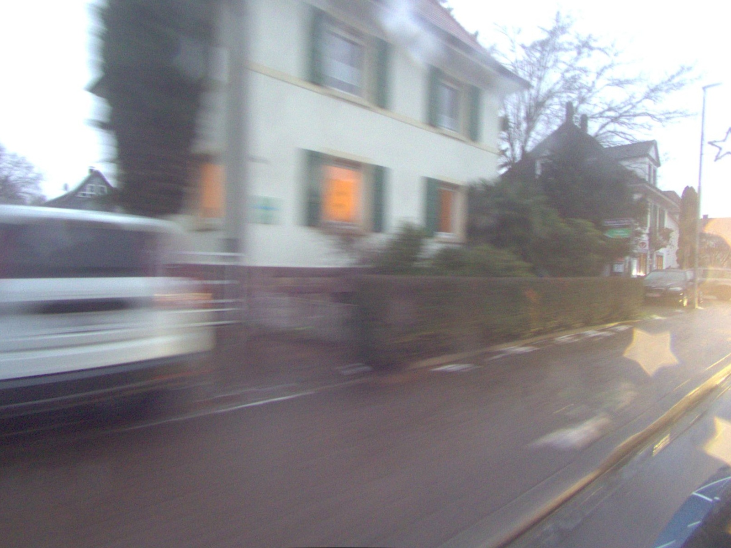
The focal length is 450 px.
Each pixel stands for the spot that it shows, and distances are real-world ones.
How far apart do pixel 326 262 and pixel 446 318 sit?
13.7 ft

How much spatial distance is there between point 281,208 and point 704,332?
962cm

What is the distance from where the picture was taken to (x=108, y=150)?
281 inches

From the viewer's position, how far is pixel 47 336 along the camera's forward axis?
275 cm

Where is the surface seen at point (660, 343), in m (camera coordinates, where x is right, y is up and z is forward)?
(5.34, -1.22, 8.52)

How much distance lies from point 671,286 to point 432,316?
16745mm

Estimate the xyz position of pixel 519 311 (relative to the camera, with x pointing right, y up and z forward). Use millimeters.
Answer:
(2560, -597, 7698)

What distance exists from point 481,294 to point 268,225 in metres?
4.32

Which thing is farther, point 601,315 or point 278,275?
point 601,315

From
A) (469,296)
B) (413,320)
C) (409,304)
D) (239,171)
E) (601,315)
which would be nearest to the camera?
(409,304)

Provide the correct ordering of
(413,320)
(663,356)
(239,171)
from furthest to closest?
1. (239,171)
2. (663,356)
3. (413,320)

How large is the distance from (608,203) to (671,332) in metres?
9.74

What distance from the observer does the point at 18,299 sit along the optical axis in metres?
2.63

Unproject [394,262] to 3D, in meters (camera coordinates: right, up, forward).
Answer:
(0.49, 0.20, 7.82)

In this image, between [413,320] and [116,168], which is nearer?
[413,320]

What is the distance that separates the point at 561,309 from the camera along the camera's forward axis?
881 cm

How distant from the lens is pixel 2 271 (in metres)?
2.61

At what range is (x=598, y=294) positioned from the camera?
10.1m

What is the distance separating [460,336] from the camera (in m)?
6.50

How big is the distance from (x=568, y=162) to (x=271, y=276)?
15.0 meters

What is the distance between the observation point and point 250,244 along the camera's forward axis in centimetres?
860

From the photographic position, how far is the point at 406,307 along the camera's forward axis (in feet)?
18.5
